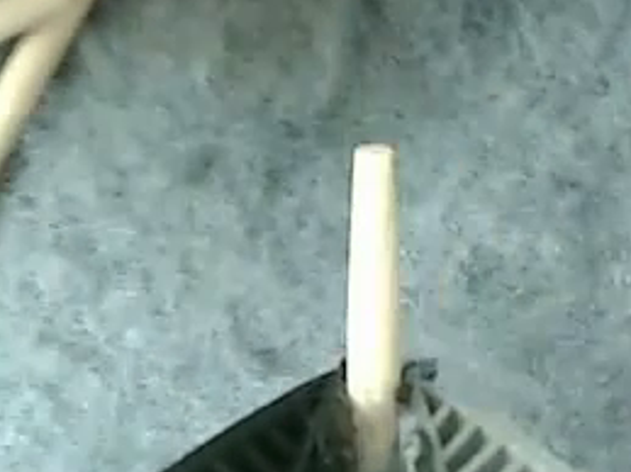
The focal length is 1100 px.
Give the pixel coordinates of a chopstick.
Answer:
(373,256)

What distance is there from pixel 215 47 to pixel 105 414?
6.3 centimetres

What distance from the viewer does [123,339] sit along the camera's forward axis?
0.176m

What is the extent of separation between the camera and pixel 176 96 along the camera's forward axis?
16.3 centimetres

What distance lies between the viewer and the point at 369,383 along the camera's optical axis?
132 mm

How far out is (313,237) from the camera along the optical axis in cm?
16.3

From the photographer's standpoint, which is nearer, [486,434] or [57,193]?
[486,434]

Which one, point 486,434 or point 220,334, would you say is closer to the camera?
point 486,434

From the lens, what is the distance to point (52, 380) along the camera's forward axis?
7.14 inches

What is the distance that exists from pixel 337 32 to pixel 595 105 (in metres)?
0.037

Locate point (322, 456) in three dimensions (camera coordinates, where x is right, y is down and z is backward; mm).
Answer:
(1, 25, -123)

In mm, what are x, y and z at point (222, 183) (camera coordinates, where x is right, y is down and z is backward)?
(-14, -8, -165)

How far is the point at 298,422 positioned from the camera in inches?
4.92

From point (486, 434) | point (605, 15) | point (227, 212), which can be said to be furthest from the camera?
point (227, 212)

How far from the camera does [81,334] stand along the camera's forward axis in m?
0.178

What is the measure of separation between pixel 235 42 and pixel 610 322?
6.7cm

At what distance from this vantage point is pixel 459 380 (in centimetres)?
16.3

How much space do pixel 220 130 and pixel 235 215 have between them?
13 millimetres
